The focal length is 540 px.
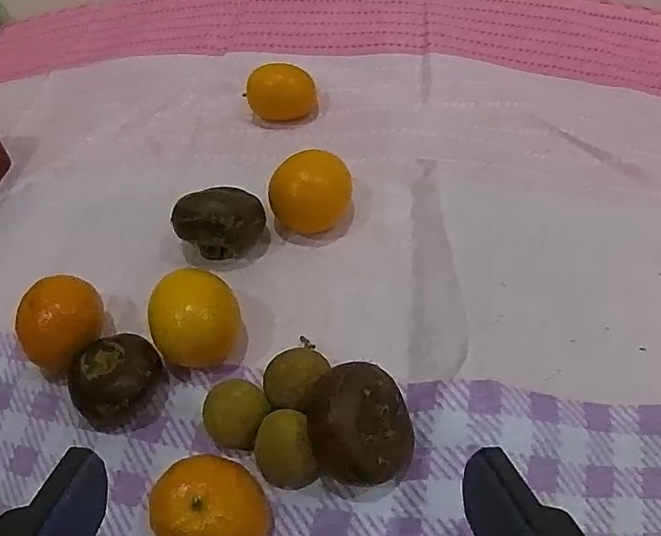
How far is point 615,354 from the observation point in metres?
0.21

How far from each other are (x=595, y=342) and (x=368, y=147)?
0.16m

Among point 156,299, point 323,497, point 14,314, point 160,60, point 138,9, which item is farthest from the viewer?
point 138,9

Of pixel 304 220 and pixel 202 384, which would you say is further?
pixel 304 220

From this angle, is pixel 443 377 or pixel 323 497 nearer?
pixel 323 497

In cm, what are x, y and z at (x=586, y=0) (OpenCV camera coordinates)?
(23.1, -24.1, 40.3)

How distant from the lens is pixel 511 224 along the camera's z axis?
251 mm

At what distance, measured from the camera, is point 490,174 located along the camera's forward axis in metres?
0.27

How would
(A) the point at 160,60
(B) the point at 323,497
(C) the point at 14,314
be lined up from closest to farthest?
(B) the point at 323,497
(C) the point at 14,314
(A) the point at 160,60

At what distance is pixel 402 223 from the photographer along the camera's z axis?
0.26m

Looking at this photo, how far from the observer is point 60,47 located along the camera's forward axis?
0.42 m

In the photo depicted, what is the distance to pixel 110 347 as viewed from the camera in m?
0.20

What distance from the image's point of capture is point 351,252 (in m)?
0.25

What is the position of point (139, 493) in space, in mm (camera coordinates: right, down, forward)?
(-70, 83, 179)

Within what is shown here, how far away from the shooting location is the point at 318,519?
0.17 metres

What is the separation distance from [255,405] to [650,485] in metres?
0.15

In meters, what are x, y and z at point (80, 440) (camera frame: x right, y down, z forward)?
(-0.100, 0.069, 0.192)

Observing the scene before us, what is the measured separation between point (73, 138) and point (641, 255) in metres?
0.34

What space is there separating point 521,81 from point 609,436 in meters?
0.24

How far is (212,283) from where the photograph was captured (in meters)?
0.20

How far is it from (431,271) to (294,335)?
67 millimetres

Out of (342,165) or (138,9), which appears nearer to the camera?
(342,165)

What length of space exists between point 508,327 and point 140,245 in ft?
0.58
